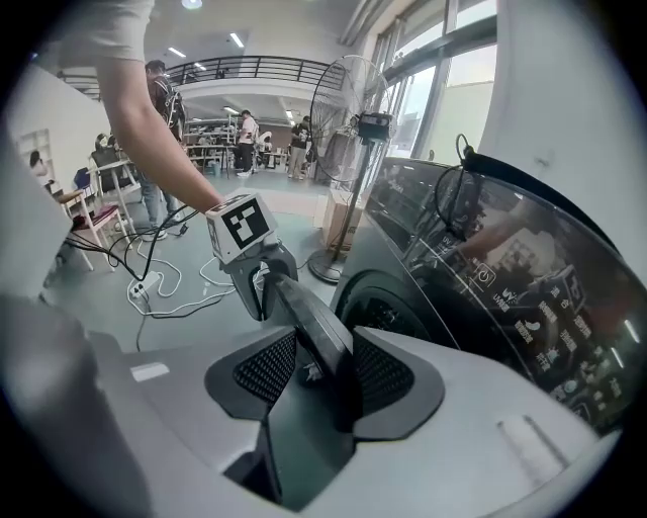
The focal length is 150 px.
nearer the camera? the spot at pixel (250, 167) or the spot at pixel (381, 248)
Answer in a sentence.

Between the spot at pixel (250, 167) and the spot at pixel (381, 248), the one closer to the camera is the spot at pixel (381, 248).

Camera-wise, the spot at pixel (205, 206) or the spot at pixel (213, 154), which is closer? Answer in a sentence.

From the camera's viewpoint, the closer of the spot at pixel (205, 206) and the spot at pixel (213, 154) is the spot at pixel (205, 206).

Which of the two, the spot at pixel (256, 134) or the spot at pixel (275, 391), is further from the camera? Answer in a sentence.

In this photo, of the spot at pixel (256, 134) and the spot at pixel (275, 391), the more distant one is the spot at pixel (256, 134).

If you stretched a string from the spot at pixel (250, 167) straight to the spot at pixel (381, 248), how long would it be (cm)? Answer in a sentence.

The direct distance between the spot at pixel (250, 167) and the spot at pixel (381, 248) works out to 426.1 centimetres.

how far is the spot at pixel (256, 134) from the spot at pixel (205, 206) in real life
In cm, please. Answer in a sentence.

The straight-line distance between the spot at pixel (205, 206) and the spot at pixel (256, 134) is 398.7 centimetres.

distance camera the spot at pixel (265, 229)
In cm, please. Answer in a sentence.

From where the picture was taken, the spot at pixel (265, 229) is about 20.6 centimetres away.

